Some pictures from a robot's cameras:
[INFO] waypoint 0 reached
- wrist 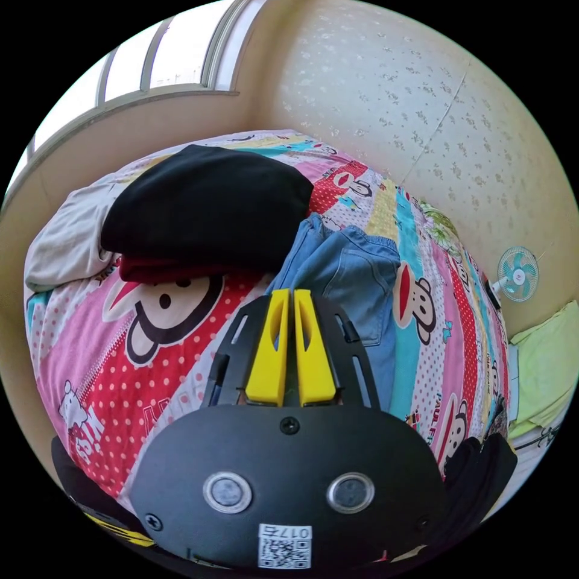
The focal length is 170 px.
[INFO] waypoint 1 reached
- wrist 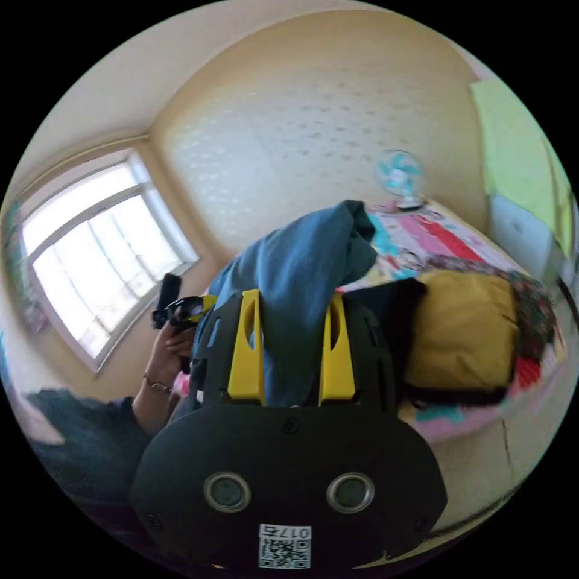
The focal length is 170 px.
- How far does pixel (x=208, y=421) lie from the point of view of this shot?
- about 0.044 m
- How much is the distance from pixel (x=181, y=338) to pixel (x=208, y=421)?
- about 0.268 m
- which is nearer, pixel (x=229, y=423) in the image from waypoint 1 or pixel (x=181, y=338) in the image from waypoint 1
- pixel (x=229, y=423) in the image from waypoint 1
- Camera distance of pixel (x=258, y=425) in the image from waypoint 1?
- about 0.044 m
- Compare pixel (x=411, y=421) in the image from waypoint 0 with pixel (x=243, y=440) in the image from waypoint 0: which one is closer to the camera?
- pixel (x=243, y=440) in the image from waypoint 0
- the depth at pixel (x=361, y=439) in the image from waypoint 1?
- about 0.039 m
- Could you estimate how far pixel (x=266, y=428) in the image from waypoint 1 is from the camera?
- about 0.043 m
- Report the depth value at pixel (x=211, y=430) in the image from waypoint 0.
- about 0.041 m
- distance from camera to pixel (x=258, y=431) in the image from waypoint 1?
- about 0.043 m
